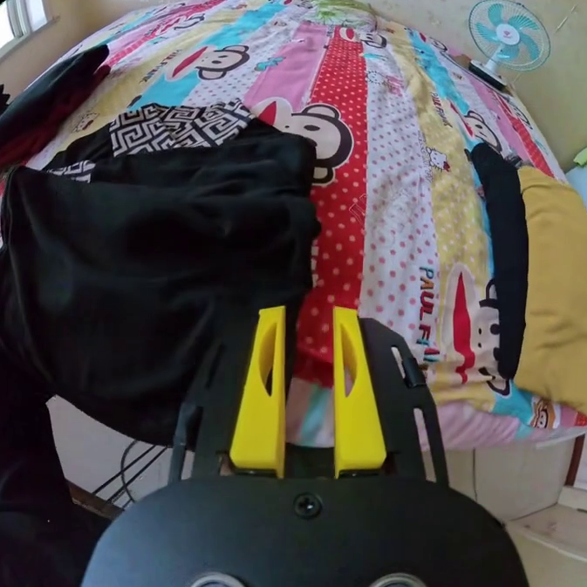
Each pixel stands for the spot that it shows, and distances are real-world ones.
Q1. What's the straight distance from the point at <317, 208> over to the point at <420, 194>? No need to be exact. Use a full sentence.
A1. The direct distance between the point at <317, 208> and the point at <420, 194> works out to 17 cm.

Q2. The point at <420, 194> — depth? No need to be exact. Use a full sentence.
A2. Judging by eye, the point at <420, 194> is 32 cm from the camera.

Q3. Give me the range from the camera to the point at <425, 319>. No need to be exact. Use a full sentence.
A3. The distance between the lens and the point at <425, 319> is 25 cm.

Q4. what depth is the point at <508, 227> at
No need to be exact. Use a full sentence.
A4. The image puts the point at <508, 227> at a depth of 27 cm.

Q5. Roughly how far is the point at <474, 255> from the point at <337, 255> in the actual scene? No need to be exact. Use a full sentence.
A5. The 3D distance between the point at <474, 255> and the point at <337, 255> comes to 22 cm.

